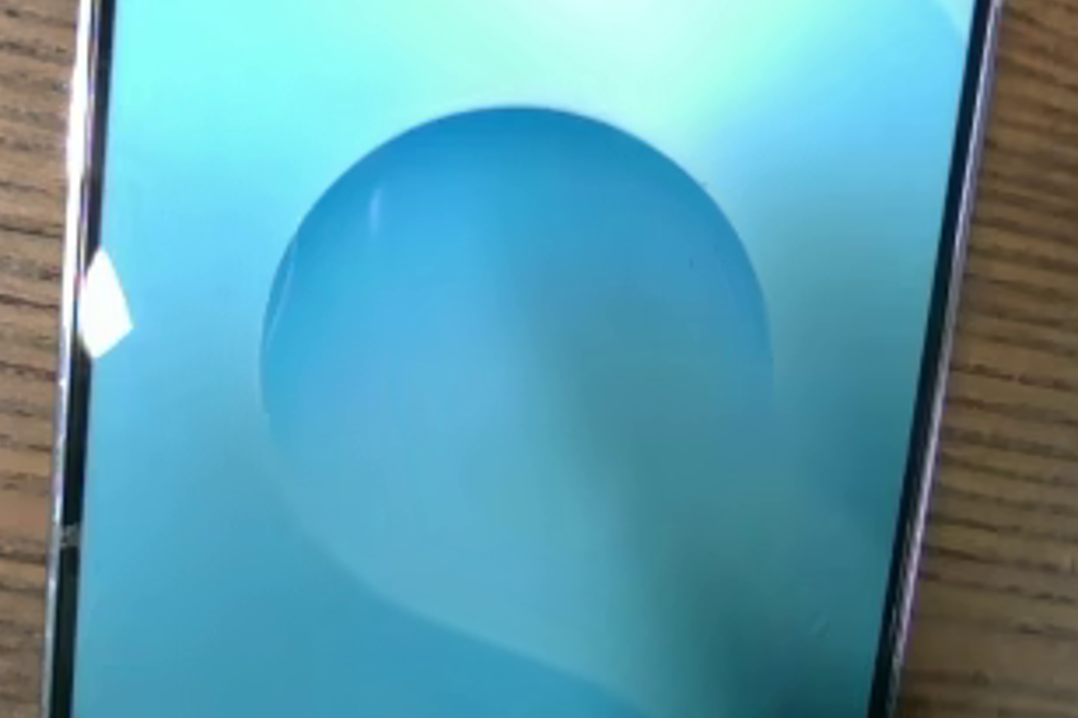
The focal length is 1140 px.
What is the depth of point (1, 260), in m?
0.092
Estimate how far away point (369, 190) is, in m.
0.089
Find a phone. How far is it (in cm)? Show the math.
Position in the image: (523, 113)
Edges: (56, 462), (923, 503)
Size in the image = sqrt((923 - 56)**2 + (503 - 462)**2) = 868 px
Actual size ~ 7.4 cm
Depth = focal length * actual size / size in the image = 1140 * 7.4 / 868 = 9.7 cm
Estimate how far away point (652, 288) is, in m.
0.093
